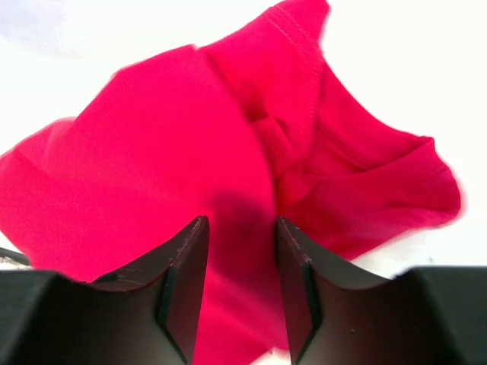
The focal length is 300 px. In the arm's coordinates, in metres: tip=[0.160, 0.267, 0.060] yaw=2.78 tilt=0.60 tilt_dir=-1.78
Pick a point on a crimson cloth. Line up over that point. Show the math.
Crimson cloth: at (239, 131)
Where the gripper would land: (245, 208)
Gap right in the picture ≈ -0.004 m
Gap up in the picture ≈ 0.042 m
Picture right, in the arm's axes = (cos(yaw), sin(yaw)) = (cos(2.78), sin(2.78)) = (-0.935, 0.354)
Picture up, in the arm's axes = (-sin(yaw), cos(yaw)) = (-0.354, -0.935)
Move = gap right × picture right + gap up × picture up = -0.004 × (-0.935, 0.354) + 0.042 × (-0.354, -0.935) = (-0.011, -0.041) m
Target = tip + move = (0.160, 0.267) + (-0.011, -0.041) = (0.149, 0.226) m
Length of the move = √((-0.011)² + (-0.041)²) = 0.042 m
Lined up to begin with (within 0.02 m)? 0.042 ≥ 0.02, so no
